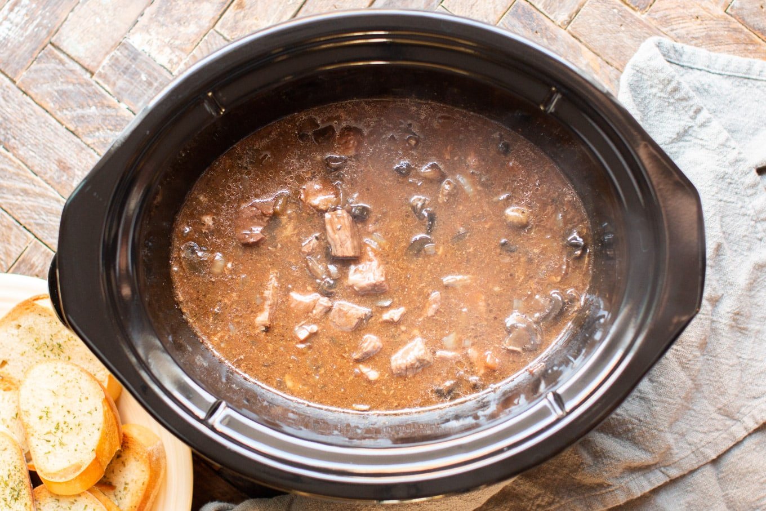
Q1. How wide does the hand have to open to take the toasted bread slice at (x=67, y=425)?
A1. 5.8 centimeters

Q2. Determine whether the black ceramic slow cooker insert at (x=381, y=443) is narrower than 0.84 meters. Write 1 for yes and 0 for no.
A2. 1

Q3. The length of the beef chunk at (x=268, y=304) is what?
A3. 3.7 centimeters

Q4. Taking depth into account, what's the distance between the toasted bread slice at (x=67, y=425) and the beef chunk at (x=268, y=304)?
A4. 15.1 centimeters

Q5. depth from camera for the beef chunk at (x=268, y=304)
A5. 61.3 centimeters

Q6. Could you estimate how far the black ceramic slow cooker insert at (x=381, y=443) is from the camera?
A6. 58.1 centimeters

